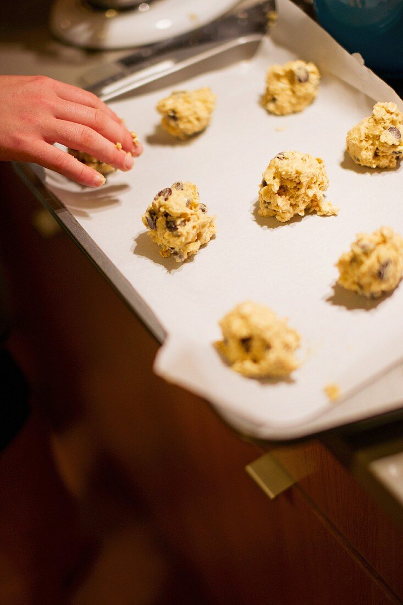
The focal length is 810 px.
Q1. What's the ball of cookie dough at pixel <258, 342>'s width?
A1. Around 5.5 centimetres, I'd say.

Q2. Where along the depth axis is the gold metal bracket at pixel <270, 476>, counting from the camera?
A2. It's about 53.4 centimetres away.

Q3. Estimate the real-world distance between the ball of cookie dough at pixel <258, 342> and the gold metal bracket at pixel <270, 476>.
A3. approx 9.7 centimetres

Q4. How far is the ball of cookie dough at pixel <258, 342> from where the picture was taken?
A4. The ball of cookie dough at pixel <258, 342> sits about 50.1 centimetres away.

